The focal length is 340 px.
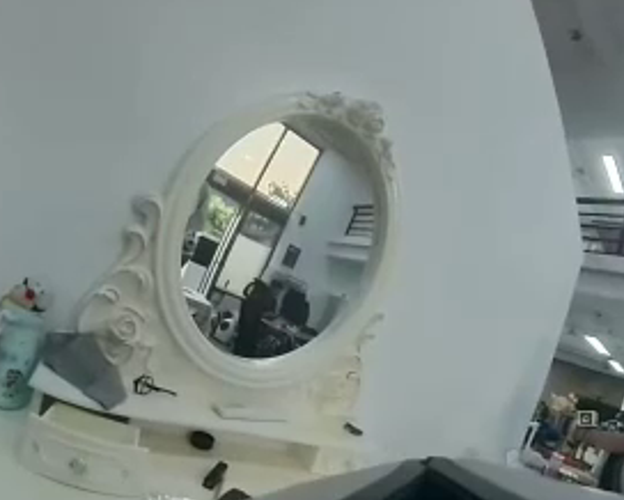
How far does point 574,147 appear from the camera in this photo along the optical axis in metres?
4.186

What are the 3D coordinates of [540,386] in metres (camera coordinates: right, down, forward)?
(1.246, 0.762, 1.547)

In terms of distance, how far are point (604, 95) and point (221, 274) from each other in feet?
17.650

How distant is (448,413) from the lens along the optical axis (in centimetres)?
111.1

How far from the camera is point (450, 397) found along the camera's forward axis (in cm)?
111.1

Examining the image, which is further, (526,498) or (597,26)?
(597,26)

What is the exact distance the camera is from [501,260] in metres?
1.196

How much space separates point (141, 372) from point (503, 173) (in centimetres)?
126.9

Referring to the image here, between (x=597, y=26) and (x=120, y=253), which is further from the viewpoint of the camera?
(x=597, y=26)

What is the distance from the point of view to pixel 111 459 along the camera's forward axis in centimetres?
43.0

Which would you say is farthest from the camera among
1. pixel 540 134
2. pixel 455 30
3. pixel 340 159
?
pixel 540 134

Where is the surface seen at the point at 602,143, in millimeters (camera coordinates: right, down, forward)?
(4064, -1735, 3840)

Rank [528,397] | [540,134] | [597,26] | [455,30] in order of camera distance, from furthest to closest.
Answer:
1. [597,26]
2. [528,397]
3. [540,134]
4. [455,30]

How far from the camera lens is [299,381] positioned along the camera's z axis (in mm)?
812

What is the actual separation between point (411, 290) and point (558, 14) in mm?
4918

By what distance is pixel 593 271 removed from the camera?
2899 millimetres

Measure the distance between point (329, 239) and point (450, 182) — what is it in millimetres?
439

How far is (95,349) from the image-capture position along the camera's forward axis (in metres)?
0.586

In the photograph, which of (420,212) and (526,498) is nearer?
(526,498)

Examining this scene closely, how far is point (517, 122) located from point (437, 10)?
553 mm

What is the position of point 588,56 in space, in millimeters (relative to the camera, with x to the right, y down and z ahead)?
(3426, -2773, 3395)

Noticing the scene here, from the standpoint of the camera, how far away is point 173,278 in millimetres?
672

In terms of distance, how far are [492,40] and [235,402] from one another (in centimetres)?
140.2
